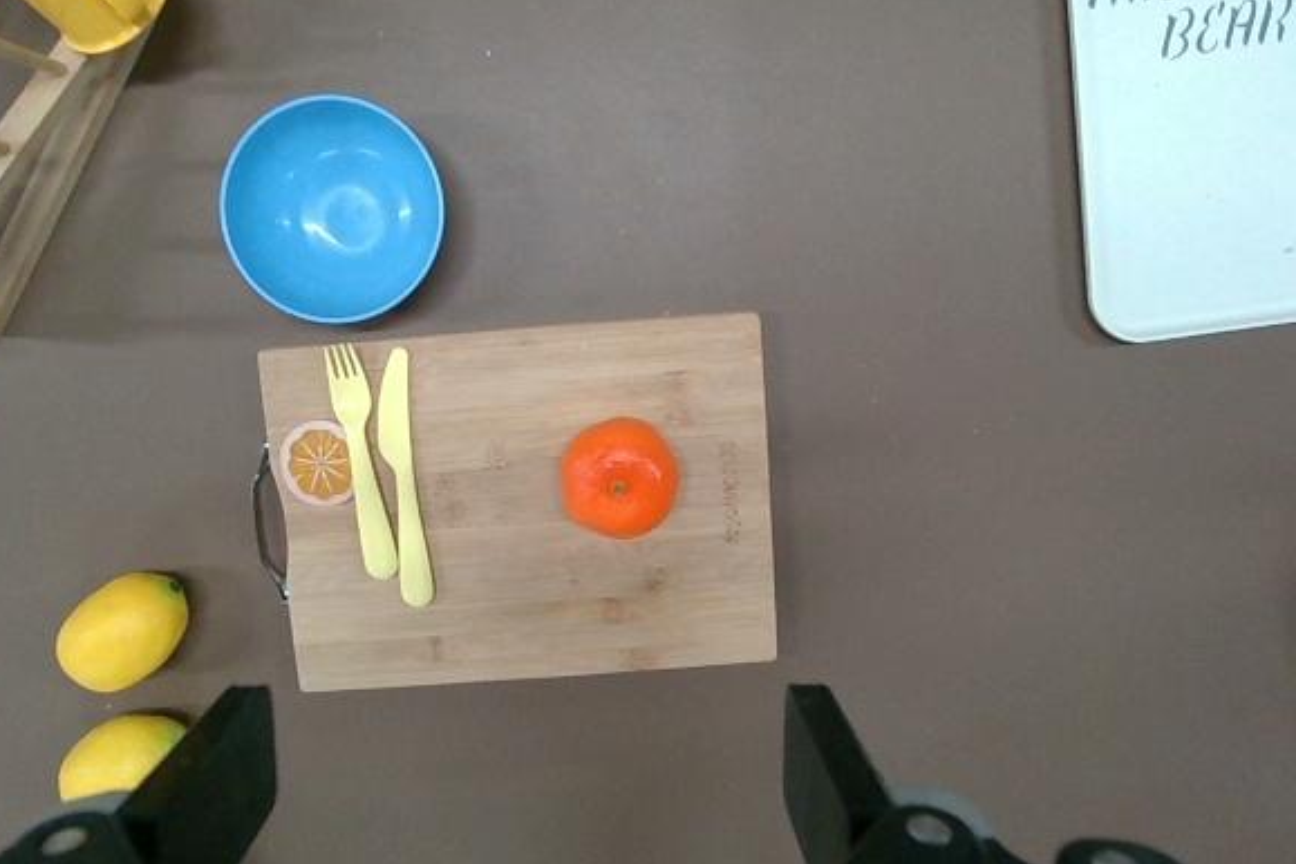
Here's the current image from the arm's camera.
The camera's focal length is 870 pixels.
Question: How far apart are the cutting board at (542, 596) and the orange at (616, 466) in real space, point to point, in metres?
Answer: 0.127 metres.

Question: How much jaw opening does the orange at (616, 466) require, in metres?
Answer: 0.070 metres.

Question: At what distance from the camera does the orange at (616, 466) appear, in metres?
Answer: 0.514 metres.

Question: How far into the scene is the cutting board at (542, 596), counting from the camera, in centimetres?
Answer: 58.3 centimetres.

